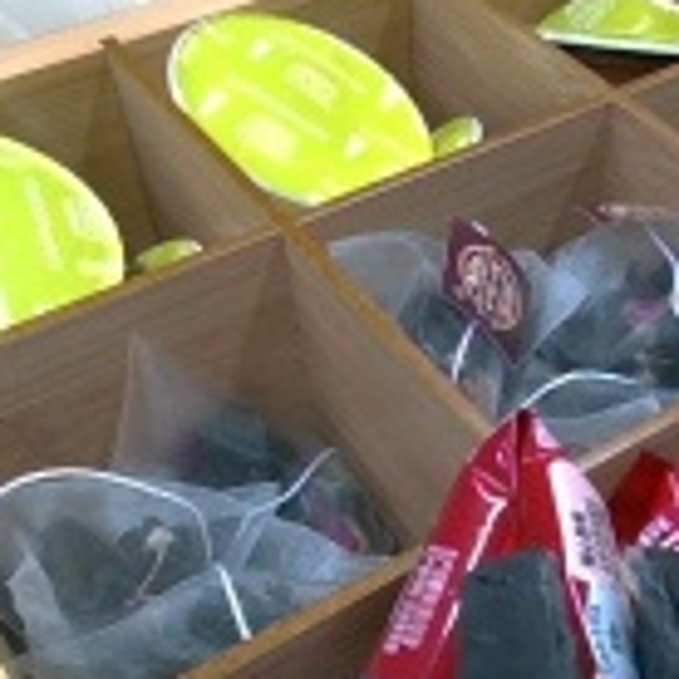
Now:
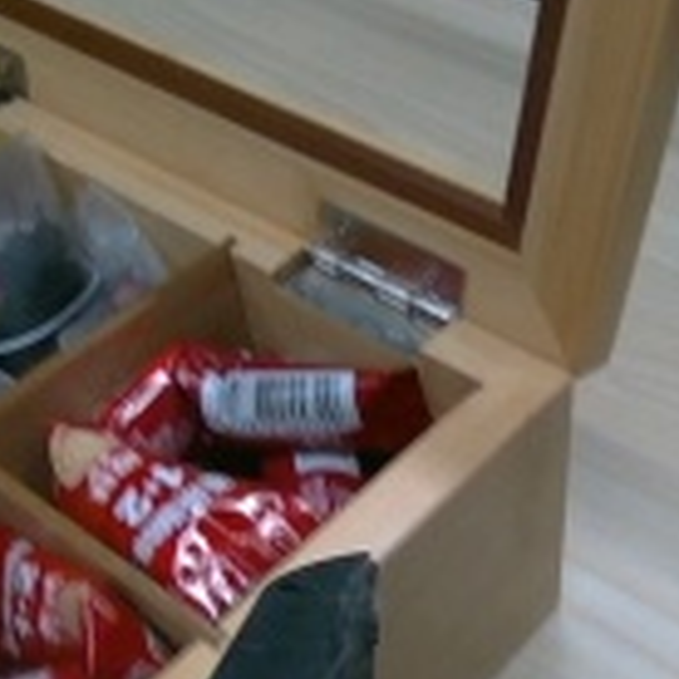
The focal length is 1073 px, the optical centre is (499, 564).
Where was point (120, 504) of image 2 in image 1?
out of view
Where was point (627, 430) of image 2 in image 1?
out of view
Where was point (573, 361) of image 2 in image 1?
out of view
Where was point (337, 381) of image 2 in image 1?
out of view
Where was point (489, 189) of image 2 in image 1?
out of view
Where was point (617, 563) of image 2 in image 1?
out of view
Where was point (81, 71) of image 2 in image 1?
out of view
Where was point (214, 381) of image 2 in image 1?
out of view
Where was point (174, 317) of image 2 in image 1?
out of view
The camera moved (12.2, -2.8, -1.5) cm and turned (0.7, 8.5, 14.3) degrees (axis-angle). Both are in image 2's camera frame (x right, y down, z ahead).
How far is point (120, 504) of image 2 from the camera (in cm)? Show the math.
Match in image 1: out of view, so can't triangulate
Depth ≈ 17.9 cm
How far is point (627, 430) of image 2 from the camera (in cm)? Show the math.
Match in image 1: out of view, so can't triangulate
Depth ≈ 29.1 cm
